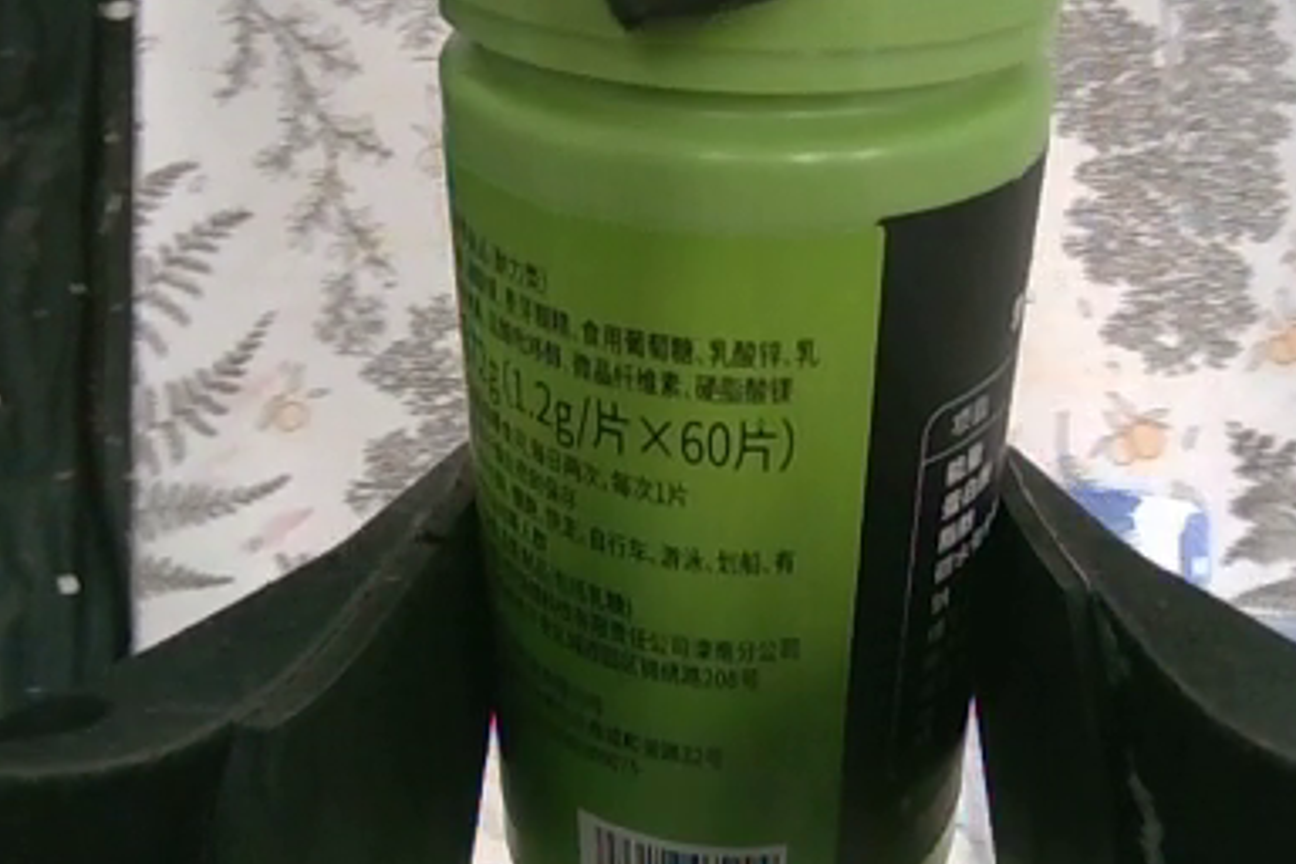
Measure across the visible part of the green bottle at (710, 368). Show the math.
Real size: about 4.6 cm
Endpoints: (467, 361), (1014, 377)
Size in the image = sqrt((1014 - 467)^2 + (377 - 361)^2) = 547 px
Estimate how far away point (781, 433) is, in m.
0.10
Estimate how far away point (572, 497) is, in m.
0.11
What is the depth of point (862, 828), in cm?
11.9
